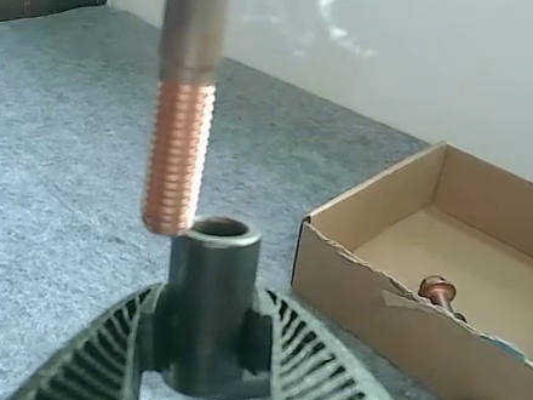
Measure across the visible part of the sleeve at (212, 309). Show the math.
True size ≈ 2.1 cm
Edge pixels: (155, 309), (258, 309)
Size in pixels = 258 − 155 = 103 px
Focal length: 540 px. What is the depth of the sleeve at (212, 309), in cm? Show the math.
Distance = focal length × true size / size in pixels = 540 × 2.1 / 103 = 11.0 cm
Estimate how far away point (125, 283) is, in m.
0.307
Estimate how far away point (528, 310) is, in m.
0.317
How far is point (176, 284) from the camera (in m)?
0.111
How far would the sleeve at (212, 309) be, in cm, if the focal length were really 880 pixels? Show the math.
Distance = focal length × true size / size in pixels = 880 × 2.1 / 103 = 17.9 cm
